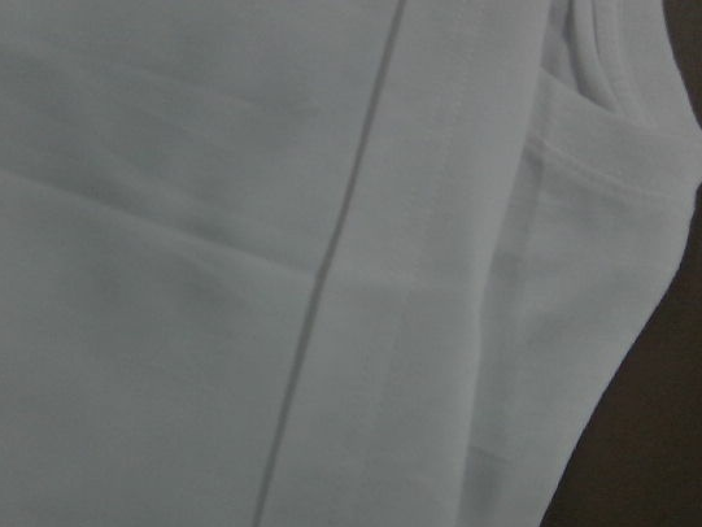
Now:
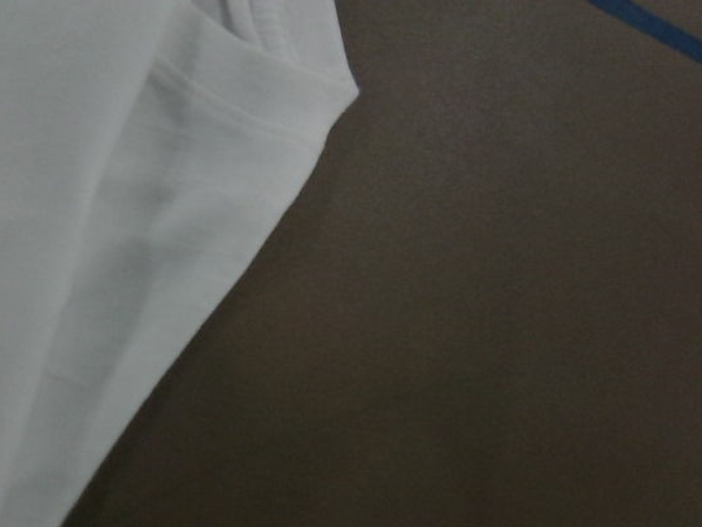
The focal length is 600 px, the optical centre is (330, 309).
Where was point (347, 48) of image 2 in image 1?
[693, 108]
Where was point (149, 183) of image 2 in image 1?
[543, 257]
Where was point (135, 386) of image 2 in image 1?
[554, 459]
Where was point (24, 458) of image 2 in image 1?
out of view
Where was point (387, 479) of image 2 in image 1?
out of view
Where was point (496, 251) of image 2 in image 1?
out of view
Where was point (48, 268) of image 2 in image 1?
[469, 345]
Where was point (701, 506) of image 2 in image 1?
out of view
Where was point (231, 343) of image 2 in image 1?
[627, 412]
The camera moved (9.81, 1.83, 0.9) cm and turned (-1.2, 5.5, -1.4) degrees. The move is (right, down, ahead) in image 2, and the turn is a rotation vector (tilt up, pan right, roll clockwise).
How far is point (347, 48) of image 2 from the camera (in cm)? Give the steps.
In image 1: (693, 108)
Lens distortion: small
Corrected for the turn = (693, 108) rotated by (1.2, -5.5, 1.4) degrees = (625, 113)
Disparity in x = 625 - 347 = 278 px
Pixels from centre = 625 - 330 = 295 px
Depth = (focal length * move right - pixels from centre * move ahead) / disparity = (600 * 9.81 - 295 * 0.9) / 278 = (5886 - 265.5) / 278 = 5620.5 / 278 = 20.2 cm
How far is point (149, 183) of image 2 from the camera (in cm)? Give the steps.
In image 1: (543, 257)
Lens distortion: small
Corrected for the turn = (543, 257) rotated by (1.2, -5.5, 1.4) degrees = (482, 250)
Disparity in x = 482 - 149 = 333 px
Pixels from centre = 482 - 330 = 152 px
Depth = (focal length * move right - pixels from centre * move ahead) / disparity = (600 * 9.81 - 152 * 0.9) / 333 = (5886 - 136.8) / 333 = 5749.2 / 333 = 17.3 cm
